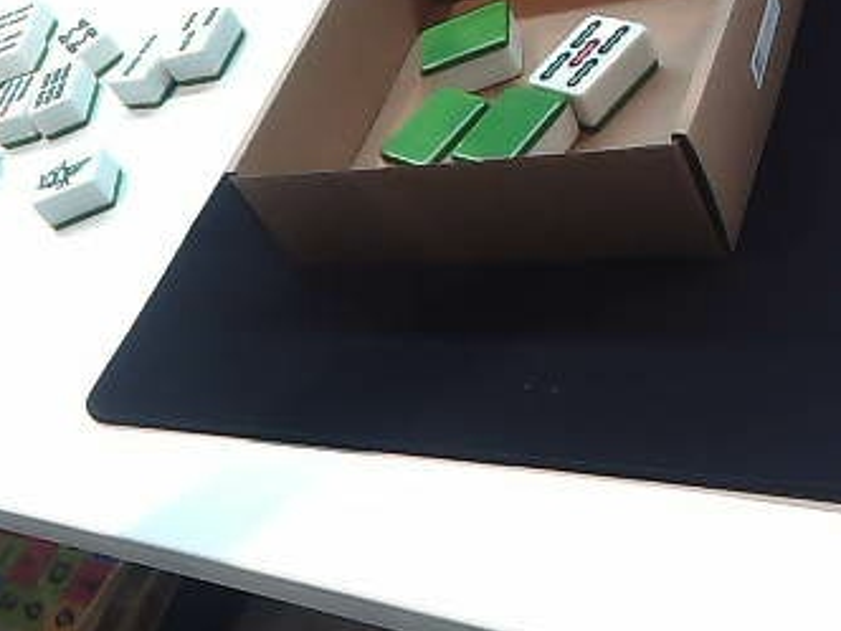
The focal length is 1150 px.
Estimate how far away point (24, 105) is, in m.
0.726
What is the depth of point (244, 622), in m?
1.406
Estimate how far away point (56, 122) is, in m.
0.718
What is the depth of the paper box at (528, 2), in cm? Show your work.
True size ≈ 20.8 cm
Edge pixels: (325, 2), (801, 2)
Size in the image = 801 - 325 = 476 px
Distance = focal length · true size / size in the image = 1150 · 20.8 / 476 = 50.3 cm
